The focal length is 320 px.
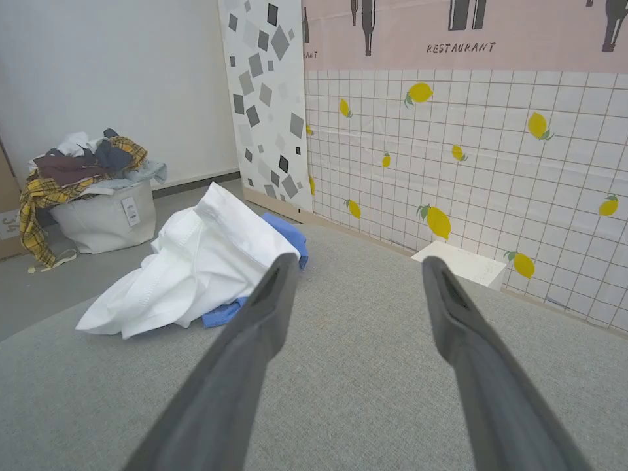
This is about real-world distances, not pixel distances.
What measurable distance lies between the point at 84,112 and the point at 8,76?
279 mm

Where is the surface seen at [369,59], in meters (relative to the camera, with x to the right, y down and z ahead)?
(0.163, -0.520, 0.931)

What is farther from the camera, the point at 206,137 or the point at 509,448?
the point at 206,137

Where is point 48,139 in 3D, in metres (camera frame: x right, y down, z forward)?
(-1.164, -0.422, 1.491)

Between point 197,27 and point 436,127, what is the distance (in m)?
1.48

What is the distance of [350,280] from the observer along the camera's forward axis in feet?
1.34

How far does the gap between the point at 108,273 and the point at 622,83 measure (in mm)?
1544

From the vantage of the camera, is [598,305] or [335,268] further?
[598,305]

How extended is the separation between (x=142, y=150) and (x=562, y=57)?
134.3 centimetres

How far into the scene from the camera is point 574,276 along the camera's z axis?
2.325 feet

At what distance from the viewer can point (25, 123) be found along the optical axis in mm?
1419

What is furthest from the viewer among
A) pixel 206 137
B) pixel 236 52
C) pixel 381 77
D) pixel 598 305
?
pixel 206 137

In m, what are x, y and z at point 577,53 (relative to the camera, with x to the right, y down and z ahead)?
(0.526, -0.366, 0.577)

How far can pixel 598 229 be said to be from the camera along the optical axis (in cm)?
64.2

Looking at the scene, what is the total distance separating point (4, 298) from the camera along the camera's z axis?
3.630ft

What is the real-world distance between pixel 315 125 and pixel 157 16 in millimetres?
1061

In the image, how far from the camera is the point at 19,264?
1.31 meters

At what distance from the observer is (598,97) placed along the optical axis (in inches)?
22.63

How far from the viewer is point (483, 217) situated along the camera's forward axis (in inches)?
32.88

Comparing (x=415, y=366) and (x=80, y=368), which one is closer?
(x=415, y=366)

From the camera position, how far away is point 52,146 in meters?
1.50

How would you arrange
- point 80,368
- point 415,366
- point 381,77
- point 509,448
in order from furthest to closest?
point 381,77
point 80,368
point 415,366
point 509,448

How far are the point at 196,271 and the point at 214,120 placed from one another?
180.7 centimetres
